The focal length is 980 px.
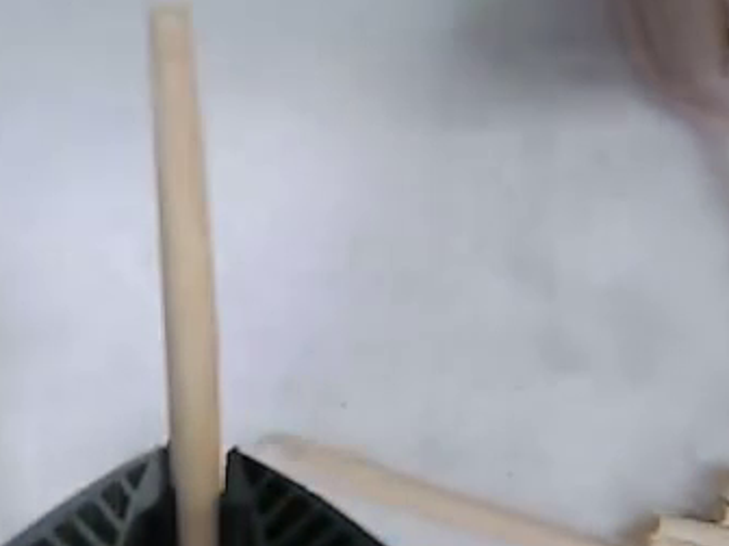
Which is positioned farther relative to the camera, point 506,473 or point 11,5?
point 506,473

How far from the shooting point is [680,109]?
0.530 feet

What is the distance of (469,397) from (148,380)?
0.185 feet

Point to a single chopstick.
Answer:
(183, 265)

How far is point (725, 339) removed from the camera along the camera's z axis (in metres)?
0.18

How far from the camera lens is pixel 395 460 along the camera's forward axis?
0.18 m

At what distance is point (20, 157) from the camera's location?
152 mm

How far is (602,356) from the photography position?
6.93 inches

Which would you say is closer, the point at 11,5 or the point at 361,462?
the point at 11,5

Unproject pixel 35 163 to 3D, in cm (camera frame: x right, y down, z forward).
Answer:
(-5.2, -1.8, 15.2)

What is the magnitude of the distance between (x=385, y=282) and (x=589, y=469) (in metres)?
0.05

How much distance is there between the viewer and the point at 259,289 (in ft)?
0.54

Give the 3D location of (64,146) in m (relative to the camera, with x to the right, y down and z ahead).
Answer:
(-0.047, -0.020, 0.152)

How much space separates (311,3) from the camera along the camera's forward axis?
0.15 meters

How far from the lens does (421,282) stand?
0.17 metres

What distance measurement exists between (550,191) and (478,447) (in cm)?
4.8

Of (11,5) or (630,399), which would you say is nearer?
(11,5)

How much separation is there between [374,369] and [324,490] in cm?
2.7
